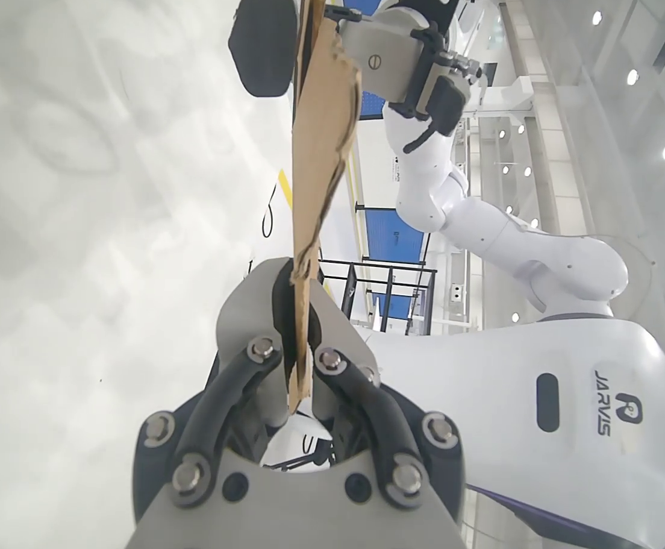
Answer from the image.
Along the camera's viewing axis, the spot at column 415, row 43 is 0.176 m out.
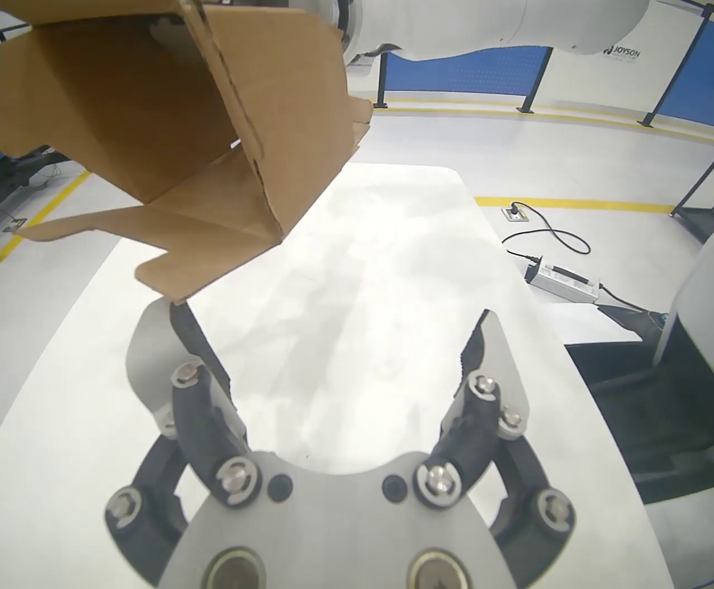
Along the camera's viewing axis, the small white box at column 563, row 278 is 1.148 m out.
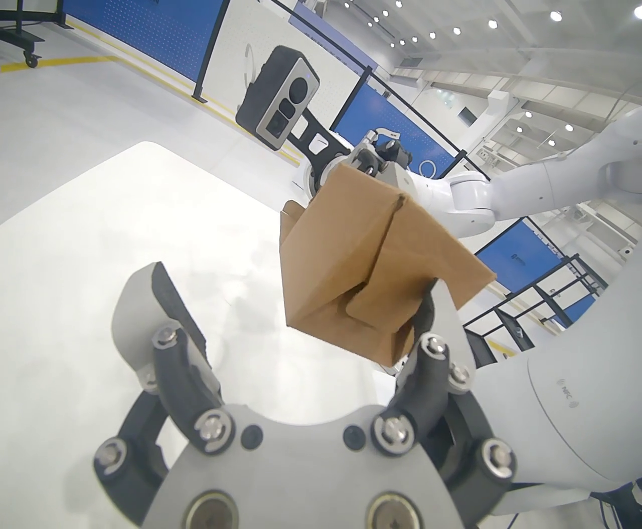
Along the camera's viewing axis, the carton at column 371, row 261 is 0.106 m out.
